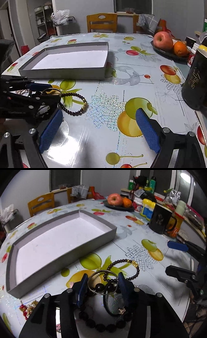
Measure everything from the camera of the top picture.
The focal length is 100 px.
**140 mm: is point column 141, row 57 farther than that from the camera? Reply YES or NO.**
YES

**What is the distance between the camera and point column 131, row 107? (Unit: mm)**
I'd say 183 mm.

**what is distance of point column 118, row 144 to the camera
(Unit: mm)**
The depth is 129 mm.

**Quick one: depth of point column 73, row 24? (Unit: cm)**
I'd estimate 132.7 cm.

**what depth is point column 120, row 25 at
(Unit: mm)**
I'd estimate 1217 mm.

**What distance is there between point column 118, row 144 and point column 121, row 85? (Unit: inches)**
roughly 5.4 in

